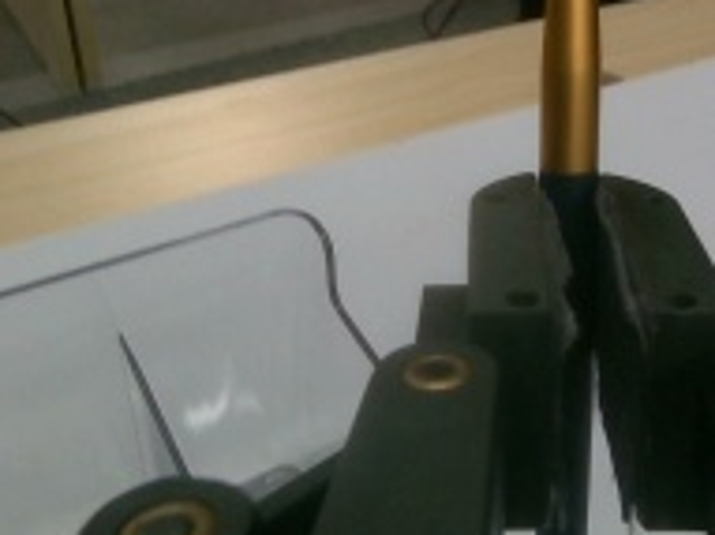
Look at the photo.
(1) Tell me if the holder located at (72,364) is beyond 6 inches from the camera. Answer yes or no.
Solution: Yes.
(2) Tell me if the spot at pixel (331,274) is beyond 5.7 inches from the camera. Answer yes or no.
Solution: Yes.
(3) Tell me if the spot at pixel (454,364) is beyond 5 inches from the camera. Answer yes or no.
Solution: No.
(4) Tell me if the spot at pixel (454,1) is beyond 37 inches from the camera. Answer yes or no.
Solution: Yes.
